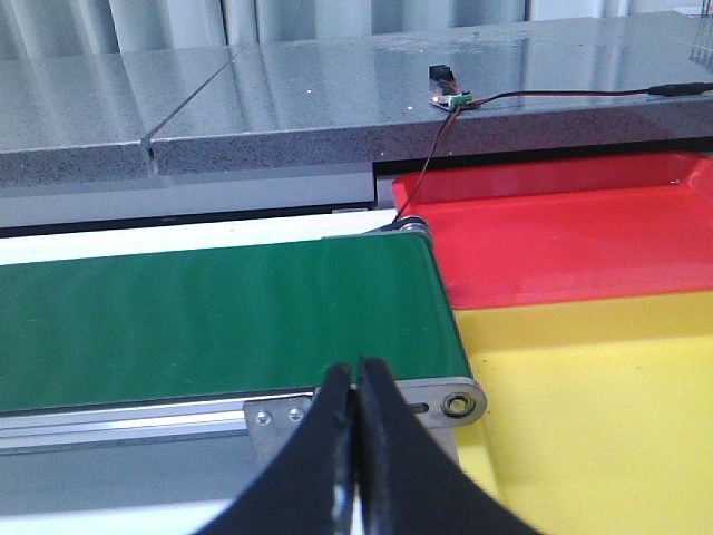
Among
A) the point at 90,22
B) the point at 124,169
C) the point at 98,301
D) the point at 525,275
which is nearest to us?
the point at 98,301

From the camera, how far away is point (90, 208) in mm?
596

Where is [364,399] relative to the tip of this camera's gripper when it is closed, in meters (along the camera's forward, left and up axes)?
(-0.022, 0.001, 0.007)

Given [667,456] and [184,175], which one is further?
[184,175]

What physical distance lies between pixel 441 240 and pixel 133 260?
0.275 m

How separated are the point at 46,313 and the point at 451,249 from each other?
12.91 inches

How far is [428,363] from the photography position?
271mm

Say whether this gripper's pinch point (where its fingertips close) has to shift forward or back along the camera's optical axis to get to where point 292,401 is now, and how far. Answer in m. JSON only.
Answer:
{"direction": "forward", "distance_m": 0.145}

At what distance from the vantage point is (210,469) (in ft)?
1.023

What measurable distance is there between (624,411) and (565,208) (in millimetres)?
279

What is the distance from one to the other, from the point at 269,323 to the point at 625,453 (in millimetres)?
205

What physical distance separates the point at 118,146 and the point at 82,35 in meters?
0.761

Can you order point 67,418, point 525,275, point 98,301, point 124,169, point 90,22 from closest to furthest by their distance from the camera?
point 67,418 → point 98,301 → point 525,275 → point 124,169 → point 90,22

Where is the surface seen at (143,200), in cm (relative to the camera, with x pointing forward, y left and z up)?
(59.2, 22.5, 5.8)

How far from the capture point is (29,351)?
0.997 feet

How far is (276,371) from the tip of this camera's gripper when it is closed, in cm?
16.6

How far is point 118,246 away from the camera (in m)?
0.570

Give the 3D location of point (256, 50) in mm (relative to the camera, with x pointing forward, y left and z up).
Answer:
(982, 171, 363)

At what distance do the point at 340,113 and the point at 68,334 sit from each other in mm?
364

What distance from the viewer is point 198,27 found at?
3.616ft

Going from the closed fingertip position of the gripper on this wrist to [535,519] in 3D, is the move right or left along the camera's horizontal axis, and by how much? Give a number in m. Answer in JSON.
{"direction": "right", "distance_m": 0.085}

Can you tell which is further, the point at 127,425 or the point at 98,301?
the point at 98,301

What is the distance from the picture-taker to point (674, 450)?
295 millimetres

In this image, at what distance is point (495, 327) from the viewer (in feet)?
1.209

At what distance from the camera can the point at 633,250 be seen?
1.573ft

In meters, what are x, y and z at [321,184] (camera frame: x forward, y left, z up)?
(0.587, 0.034, 0.075)

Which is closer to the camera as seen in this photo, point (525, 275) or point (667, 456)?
point (667, 456)
